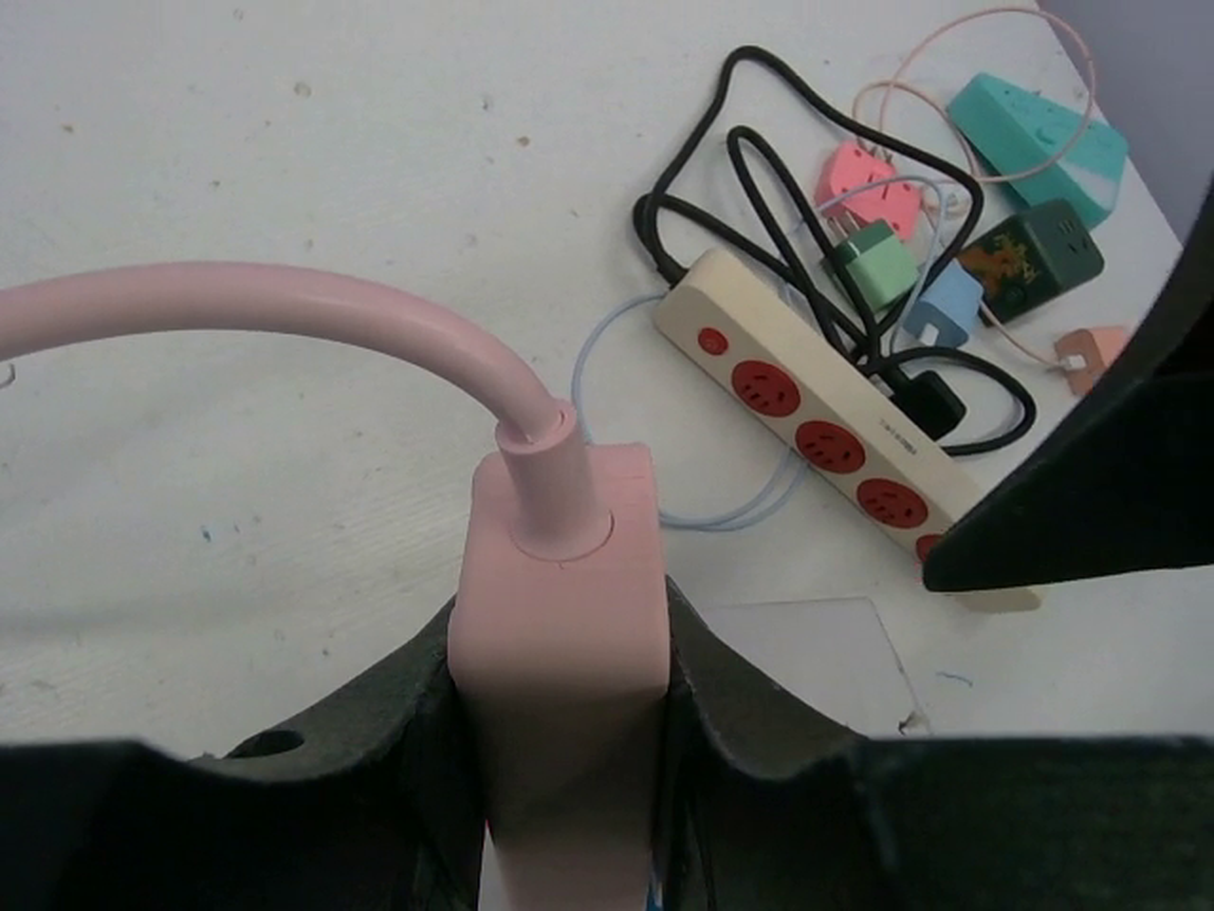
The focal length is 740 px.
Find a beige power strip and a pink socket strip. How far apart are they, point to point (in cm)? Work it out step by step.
Beige power strip: at (723, 317), depth: about 34.5 cm
Pink socket strip: at (562, 522), depth: about 9.8 cm
Gap in the image plane: about 9.4 cm
Depth gap = 34.5 - 9.8 = 24.7 cm
Straight-line distance = sqrt(gap in the image plane^2 + depth gap^2) = sqrt(9.4^2 + 24.7^2) = 26.4 cm
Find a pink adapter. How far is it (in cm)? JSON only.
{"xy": [558, 634], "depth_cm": 9.2}
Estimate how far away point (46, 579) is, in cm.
25.6
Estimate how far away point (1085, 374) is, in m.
0.49
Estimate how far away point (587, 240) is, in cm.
38.5
